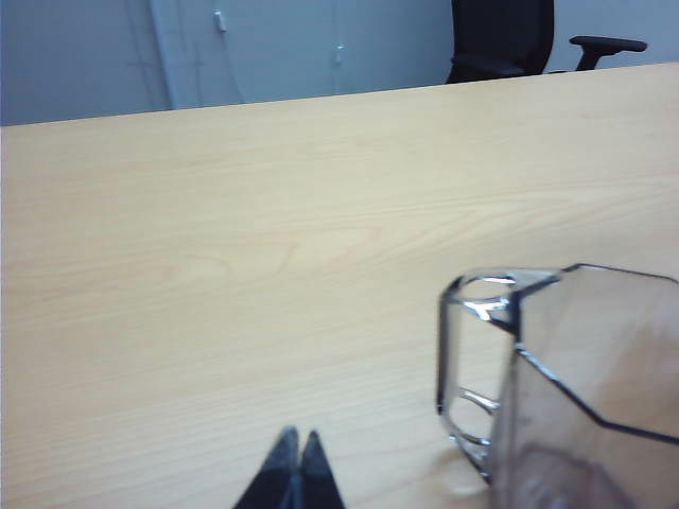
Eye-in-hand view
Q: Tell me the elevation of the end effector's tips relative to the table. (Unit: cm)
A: 13.0
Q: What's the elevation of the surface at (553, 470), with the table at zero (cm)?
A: 7.0
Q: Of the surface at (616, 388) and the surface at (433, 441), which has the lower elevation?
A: surface at (433, 441)
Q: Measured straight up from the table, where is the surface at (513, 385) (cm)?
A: 9.2
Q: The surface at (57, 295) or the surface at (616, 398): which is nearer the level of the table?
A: surface at (57, 295)
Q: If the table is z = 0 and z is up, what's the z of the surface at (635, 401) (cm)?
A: 5.0
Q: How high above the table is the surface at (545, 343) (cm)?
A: 7.0
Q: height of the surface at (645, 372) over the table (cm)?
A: 6.4
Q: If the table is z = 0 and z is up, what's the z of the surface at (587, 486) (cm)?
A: 7.1
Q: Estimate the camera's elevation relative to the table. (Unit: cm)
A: 21.6
